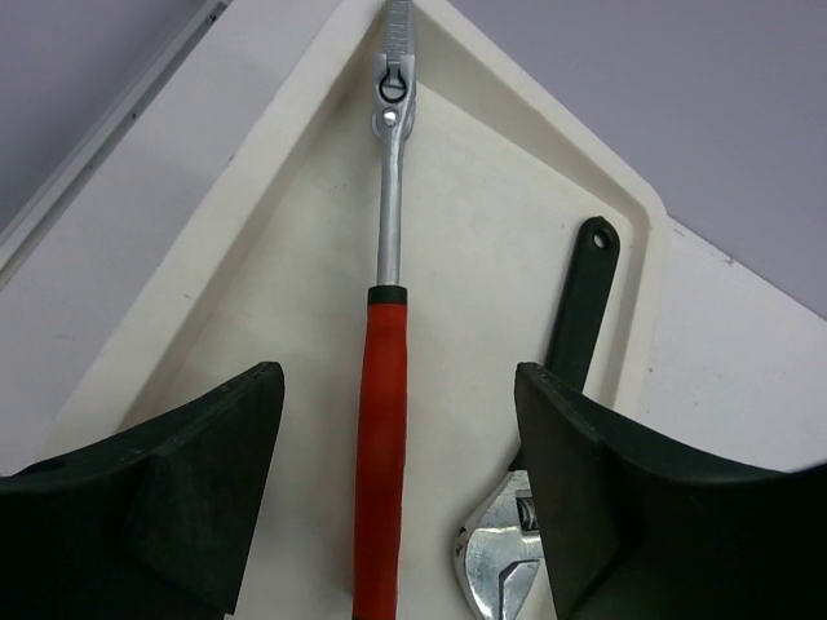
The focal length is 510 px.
Input: Determine whether the gripper is lined up with the white container @ (265, 277) to a tolerance of 0.04 m. Yes or no?
Output: no
Input: In this image, is the wrench @ (498, 549) less than 0.13 m from the tips of the fingers? Yes or no?
Output: yes
Input: After going 0.1 m forward, am I still short of the white container @ (265, 277)? Yes or no?
Output: no
